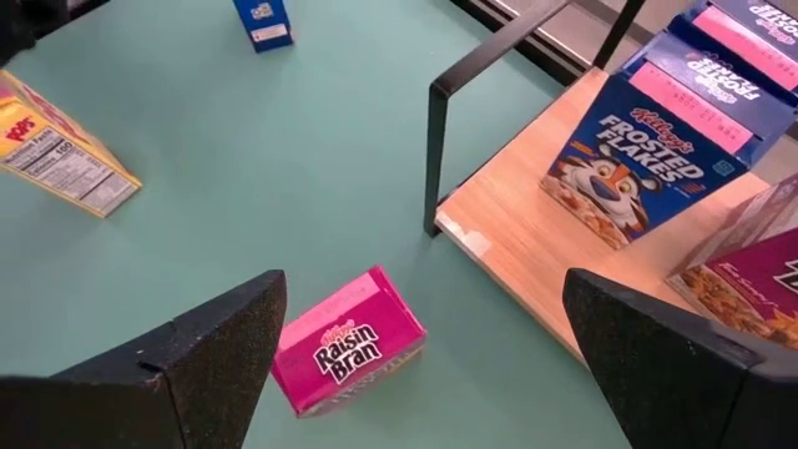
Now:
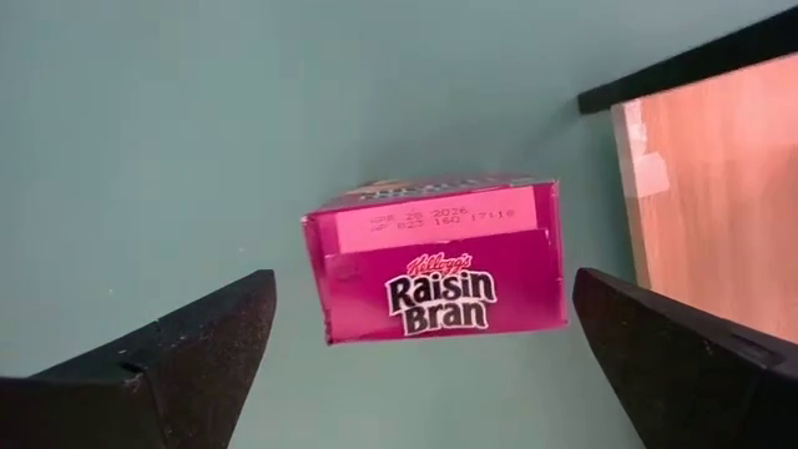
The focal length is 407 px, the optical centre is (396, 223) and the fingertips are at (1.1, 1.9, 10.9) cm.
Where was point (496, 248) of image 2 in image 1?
[364, 309]
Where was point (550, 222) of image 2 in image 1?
[387, 284]
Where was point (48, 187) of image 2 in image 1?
out of view
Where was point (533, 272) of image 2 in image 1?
[389, 313]
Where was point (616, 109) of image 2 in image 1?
[436, 221]
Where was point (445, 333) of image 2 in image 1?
[359, 372]
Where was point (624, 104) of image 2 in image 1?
[436, 217]
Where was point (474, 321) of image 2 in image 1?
[372, 354]
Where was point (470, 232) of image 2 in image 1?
[346, 308]
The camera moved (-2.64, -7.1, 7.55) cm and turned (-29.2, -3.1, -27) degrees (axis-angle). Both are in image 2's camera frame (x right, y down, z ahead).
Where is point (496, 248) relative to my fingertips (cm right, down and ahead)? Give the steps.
In image 1: (364, 309)
Lens distortion: small
Corrected for the turn = (364, 309) rotated by (29.2, 3.1, 27) degrees = (399, 85)
Parallax in y = 85 - 248 = -163 px
Pixels from centre = 85 - 223 = -138 px
Depth = (focal length × move down - pixels from centre × move ahead) / parallax = (407 × (-7.1) - (-138) × 7.55) / (-163) = (-2889.7 - (-1041.9)) / (-163) = -1847.8 / (-163) = 11.3 cm
Right of the camera = (x - centre x) × depth / focal length = (496 - 396) × 11.3 / 407 = 2.8 cm
Down from the camera = (y - centre y) × depth / focal length = (248 - 223) × 11.3 / 407 = 0.7 cm
Offset = (right, down, depth) - fingertips = (2.8, 0.7, 11.3) - (1.1, 1.9, 10.9) = (1.7, -1.2, 0.4) cm
Between the fingers? maybe
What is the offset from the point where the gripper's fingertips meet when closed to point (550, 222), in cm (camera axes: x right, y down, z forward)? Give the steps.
In image 1: (387, 284)
Lens distortion: small
Corrected for the turn = (387, 284) rotated by (29.2, 3.1, 27) degrees = (431, 71)
Parallax in y = 71 - 222 = -151 px
Pixels from centre = 71 - 223 = -152 px
Depth = (focal length × move down - pixels from centre × move ahead) / parallax = (407 × (-7.1) - (-152) × 7.55) / (-151) = (-2889.7 - (-1147.6)) / (-151) = -1742.1 / (-151) = 11.5 cm
Right of the camera = (x - centre x) × depth / focal length = (550 - 396) × 11.5 / 407 = 4.4 cm
Down from the camera = (y - centre y) × depth / focal length = (222 - 223) × 11.5 / 407 = 0.0 cm
Offset = (right, down, depth) - fingertips = (4.4, 0.0, 11.5) - (1.1, 1.9, 10.9) = (3.3, -1.9, 0.6) cm
Between the fingers? maybe
